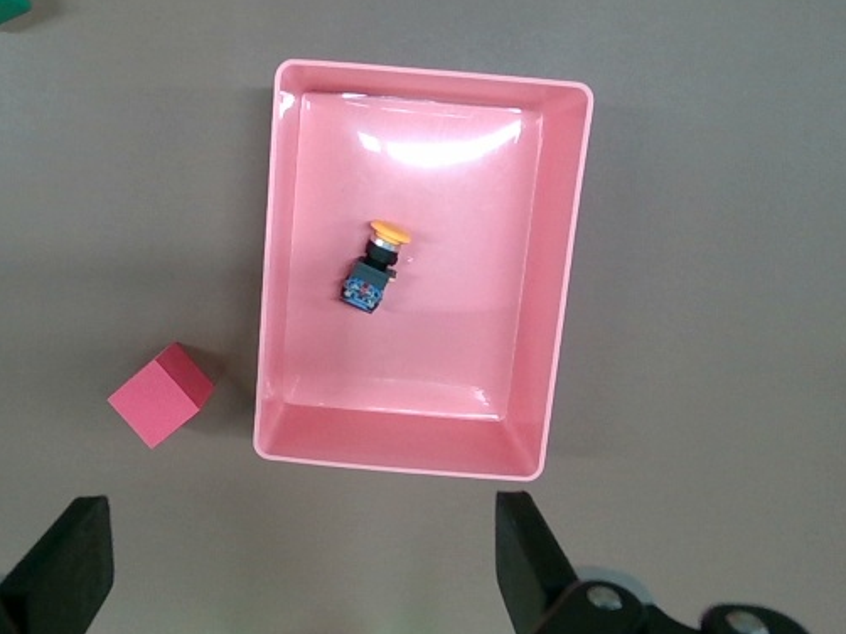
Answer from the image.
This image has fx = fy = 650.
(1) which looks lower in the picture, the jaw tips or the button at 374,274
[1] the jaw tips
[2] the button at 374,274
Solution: [1]
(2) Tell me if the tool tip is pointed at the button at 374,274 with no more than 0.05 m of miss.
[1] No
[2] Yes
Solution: [2]
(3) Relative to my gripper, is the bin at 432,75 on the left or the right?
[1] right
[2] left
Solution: [1]
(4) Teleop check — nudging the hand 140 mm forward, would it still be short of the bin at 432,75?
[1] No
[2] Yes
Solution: [2]
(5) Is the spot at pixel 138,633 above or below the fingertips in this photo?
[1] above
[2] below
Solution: [2]
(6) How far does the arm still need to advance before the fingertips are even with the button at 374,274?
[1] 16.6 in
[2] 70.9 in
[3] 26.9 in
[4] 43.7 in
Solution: [1]
